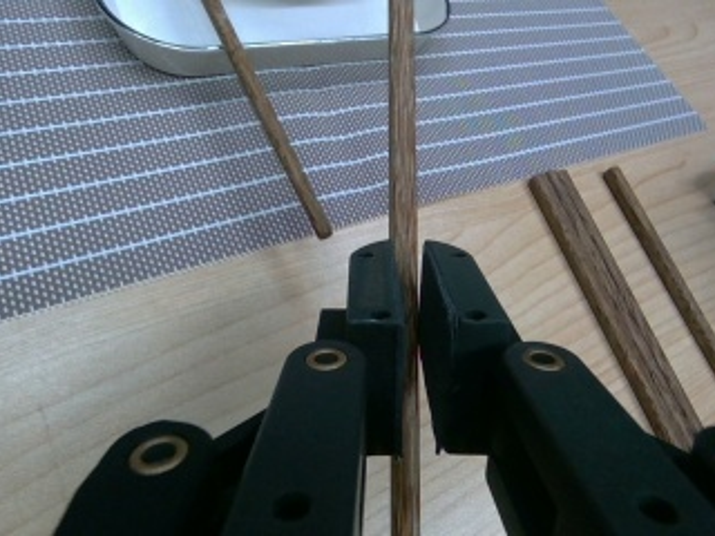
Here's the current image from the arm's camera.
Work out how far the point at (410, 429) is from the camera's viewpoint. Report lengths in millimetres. Approximately 91 millimetres.
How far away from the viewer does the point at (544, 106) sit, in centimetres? Approximately 24.2 centimetres.
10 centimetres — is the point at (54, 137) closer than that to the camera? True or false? False.
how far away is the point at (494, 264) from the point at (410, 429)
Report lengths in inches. Approximately 4.4 inches.
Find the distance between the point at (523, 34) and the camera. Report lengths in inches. Approximately 10.4 inches.
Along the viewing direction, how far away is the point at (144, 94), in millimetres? Approximately 177 millimetres.
